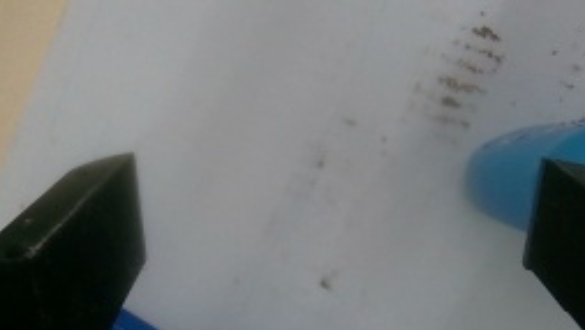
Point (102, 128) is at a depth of 343 mm.
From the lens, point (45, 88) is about 351 mm away.
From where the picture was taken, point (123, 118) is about 340 mm away.
